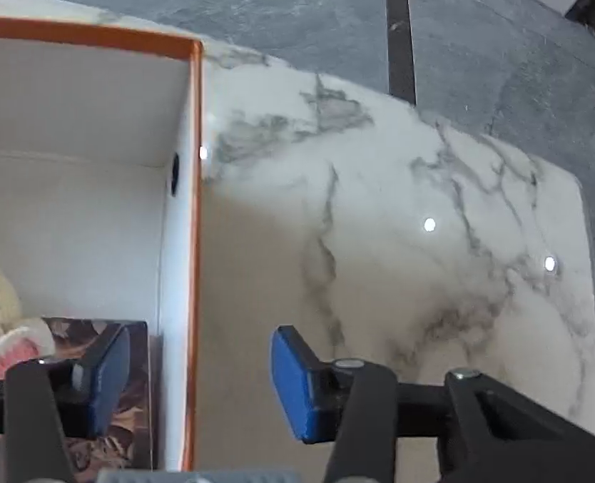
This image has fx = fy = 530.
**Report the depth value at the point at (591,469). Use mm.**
63 millimeters

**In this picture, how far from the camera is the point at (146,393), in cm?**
24.6 centimeters

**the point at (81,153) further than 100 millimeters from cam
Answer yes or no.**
Yes

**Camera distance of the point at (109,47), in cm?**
21.9 centimeters

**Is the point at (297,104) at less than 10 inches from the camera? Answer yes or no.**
No

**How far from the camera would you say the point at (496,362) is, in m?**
0.348 meters

